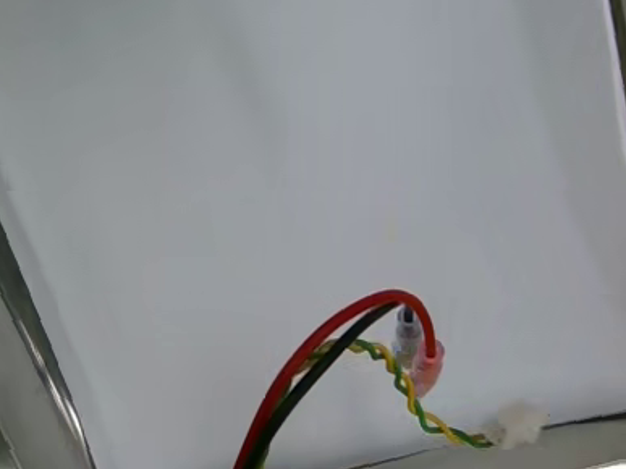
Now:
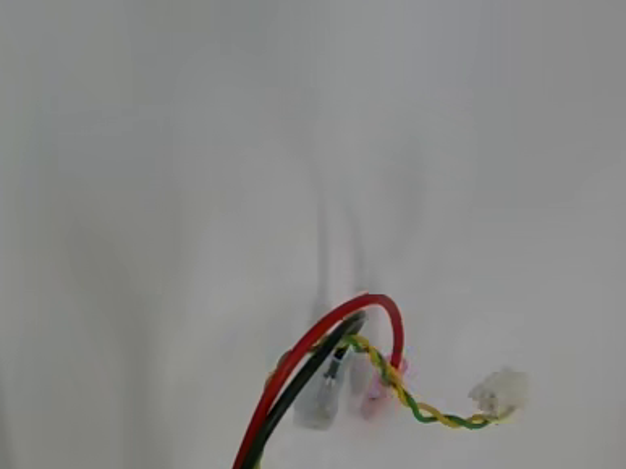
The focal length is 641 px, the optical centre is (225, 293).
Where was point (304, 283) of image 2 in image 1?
[195, 139]
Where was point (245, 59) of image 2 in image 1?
[113, 18]
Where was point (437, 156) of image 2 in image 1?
[242, 33]
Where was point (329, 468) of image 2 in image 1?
[260, 264]
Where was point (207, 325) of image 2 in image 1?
[148, 185]
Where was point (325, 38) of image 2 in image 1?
out of view
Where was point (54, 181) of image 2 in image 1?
[37, 125]
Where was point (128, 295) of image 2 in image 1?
[97, 180]
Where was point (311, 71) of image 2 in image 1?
[151, 12]
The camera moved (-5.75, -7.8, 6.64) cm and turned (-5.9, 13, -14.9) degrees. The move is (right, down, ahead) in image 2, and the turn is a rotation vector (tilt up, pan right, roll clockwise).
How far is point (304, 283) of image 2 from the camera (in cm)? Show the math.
Same point in image 1: (195, 139)
Lens distortion: small
Corrected for the turn = (195, 139) rotated by (5.9, -13, 14.9) degrees = (96, 39)
Shift in y = 39 − 283 = -244 px
Pixels from centre = 39 − 293 = -254 px
Depth = (focal length × move down − pixels from centre × move ahead) / shift = (641 × (-7.8) − (-254) × 6.64) / (-244) = (-4999.8 − (-1686.56)) / (-244) = -3313.24 / (-244) = 13.6 cm
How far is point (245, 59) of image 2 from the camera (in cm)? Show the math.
Same point in image 1: (113, 18)
Lens distortion: small
Corrected for the turn = (113, 18) rotated by (5.9, -13, 14.9) degrees = (40, -125)
Shift in x = 40 − 245 = -205 px
Pixels from centre = 40 − 225 = -185 px
Depth = (focal length × move right − pixels from centre × move ahead) / shift = (641 × (-5.75) − (-185) × 6.64) / (-205) = (-3685.75 − (-1228.4)) / (-205) = -2457.35 / (-205) = 12.0 cm
